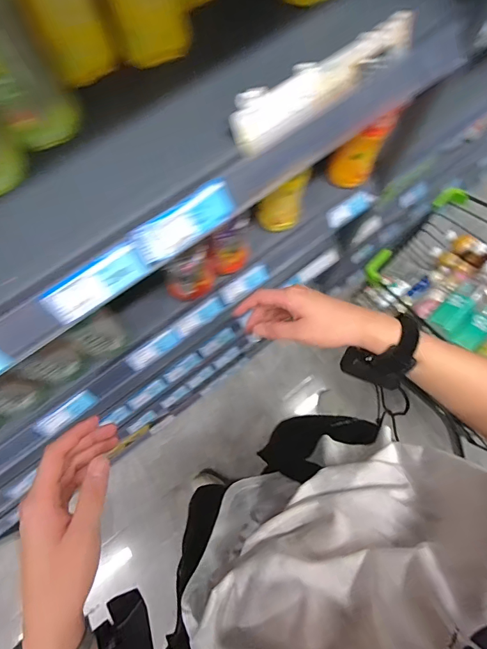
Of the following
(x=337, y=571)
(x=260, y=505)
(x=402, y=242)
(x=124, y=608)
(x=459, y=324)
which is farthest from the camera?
(x=402, y=242)

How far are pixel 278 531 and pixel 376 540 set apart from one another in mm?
96

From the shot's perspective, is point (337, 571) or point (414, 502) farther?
point (414, 502)

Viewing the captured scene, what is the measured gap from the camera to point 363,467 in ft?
1.454

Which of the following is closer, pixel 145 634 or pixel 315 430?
pixel 145 634

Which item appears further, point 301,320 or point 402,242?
point 402,242

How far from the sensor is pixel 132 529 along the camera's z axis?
142.2 cm

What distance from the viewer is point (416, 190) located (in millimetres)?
910

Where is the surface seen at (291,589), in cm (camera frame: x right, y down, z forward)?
(4.2, 22.7, 34.4)

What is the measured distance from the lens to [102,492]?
1.086 feet

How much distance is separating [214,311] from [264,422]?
893mm

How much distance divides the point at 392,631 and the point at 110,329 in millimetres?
407

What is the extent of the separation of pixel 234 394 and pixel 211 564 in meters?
1.012

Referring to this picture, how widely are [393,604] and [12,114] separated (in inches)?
18.00

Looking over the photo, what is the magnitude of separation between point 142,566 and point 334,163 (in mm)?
1504

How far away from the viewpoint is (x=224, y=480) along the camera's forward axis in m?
1.427

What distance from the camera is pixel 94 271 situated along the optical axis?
0.316 metres

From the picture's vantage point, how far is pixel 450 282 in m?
0.946

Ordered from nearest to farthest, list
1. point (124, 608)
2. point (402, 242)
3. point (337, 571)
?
point (337, 571)
point (124, 608)
point (402, 242)

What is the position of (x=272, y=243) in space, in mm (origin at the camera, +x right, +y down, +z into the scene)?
(52, -147, 678)

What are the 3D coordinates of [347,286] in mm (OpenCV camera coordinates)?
(415, -154, 1505)

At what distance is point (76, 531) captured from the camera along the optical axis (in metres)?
0.324

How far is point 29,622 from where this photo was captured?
0.310m
